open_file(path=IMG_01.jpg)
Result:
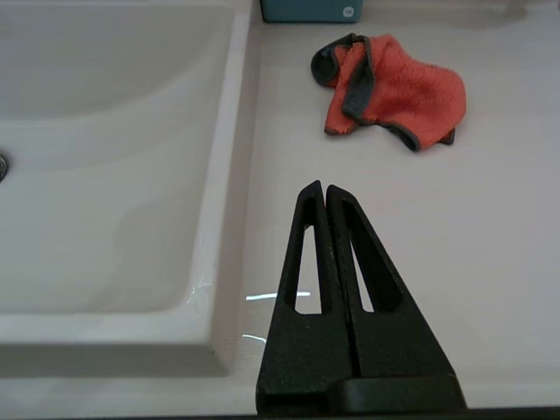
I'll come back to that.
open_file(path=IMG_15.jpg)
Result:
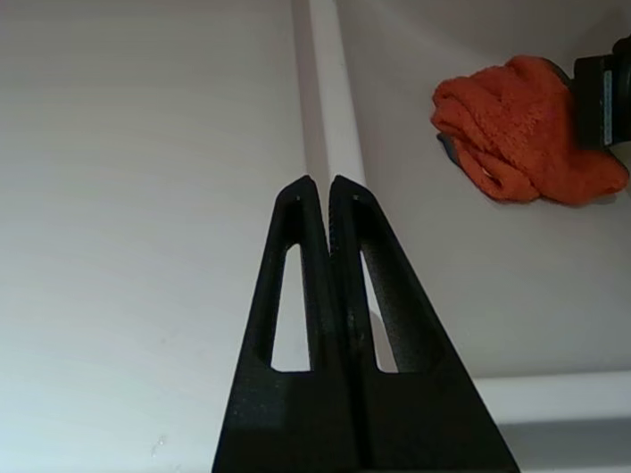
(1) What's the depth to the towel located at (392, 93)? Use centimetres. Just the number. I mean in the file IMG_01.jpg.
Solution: 31.5
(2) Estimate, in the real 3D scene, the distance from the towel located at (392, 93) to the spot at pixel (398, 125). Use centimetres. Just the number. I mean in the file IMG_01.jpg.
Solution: 2.9
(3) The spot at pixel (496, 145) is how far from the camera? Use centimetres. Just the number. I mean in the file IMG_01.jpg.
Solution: 32.6
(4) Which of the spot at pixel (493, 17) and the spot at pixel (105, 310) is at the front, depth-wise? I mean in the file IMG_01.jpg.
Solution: spot at pixel (105, 310)
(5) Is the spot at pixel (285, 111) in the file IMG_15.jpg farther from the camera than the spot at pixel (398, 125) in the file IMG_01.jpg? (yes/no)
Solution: yes
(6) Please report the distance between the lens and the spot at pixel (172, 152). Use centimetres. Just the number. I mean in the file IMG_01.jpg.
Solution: 37.5
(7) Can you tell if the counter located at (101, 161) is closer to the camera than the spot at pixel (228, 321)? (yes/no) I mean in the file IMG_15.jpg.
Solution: no
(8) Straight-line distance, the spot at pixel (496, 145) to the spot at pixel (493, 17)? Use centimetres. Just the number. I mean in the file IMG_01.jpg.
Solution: 21.4
